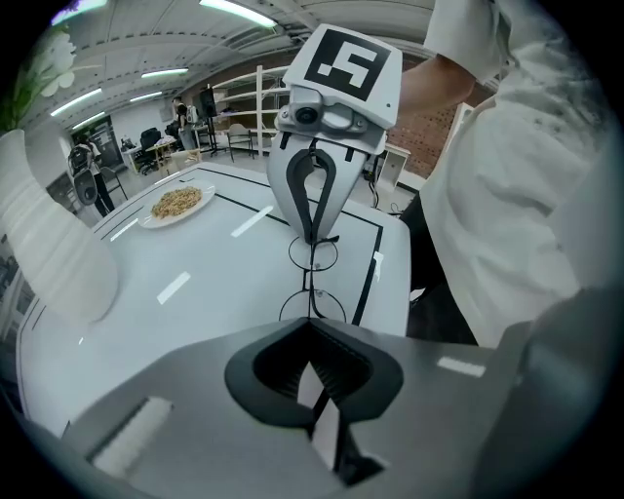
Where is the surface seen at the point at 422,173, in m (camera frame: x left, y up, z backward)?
(-2.196, 1.362, -2.194)

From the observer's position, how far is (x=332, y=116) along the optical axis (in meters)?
0.096

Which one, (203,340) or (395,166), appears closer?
(203,340)

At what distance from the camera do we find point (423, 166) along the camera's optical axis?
6.888 ft

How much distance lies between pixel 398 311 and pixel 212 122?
15.518 ft

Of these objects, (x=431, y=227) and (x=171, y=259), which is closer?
(x=171, y=259)

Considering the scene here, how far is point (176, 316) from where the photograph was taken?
0.332 feet

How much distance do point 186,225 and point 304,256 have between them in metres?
0.180

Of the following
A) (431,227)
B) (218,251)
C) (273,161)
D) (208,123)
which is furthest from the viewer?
(208,123)

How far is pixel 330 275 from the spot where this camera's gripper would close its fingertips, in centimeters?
5.0

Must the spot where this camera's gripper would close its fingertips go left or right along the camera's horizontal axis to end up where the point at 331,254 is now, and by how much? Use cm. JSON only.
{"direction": "right", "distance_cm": 2.2}

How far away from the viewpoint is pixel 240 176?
30.0cm

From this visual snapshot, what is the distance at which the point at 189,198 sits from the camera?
203 mm

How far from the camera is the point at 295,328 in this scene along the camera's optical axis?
0.093 meters

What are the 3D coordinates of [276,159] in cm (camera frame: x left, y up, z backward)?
(2.9, 8.2, -12.7)

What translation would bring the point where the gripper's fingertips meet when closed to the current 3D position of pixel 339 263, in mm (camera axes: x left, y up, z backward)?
(-29, 33, -54)

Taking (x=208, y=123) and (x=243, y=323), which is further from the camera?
(x=208, y=123)

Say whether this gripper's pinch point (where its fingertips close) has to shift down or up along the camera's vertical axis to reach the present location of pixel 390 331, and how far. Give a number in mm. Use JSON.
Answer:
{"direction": "down", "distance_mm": 28}

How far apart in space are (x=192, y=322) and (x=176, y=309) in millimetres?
23

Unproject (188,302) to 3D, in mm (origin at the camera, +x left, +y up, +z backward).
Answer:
(113, -55, -112)

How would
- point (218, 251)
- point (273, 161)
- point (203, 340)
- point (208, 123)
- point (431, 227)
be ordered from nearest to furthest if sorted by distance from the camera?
1. point (203, 340)
2. point (273, 161)
3. point (218, 251)
4. point (431, 227)
5. point (208, 123)

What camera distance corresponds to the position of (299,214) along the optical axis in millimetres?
142

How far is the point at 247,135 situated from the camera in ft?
8.948

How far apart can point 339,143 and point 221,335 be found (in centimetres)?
19.7

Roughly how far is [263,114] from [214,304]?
4.072 m

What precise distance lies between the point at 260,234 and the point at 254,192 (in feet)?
0.380

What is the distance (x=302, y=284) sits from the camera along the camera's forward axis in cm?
14.2
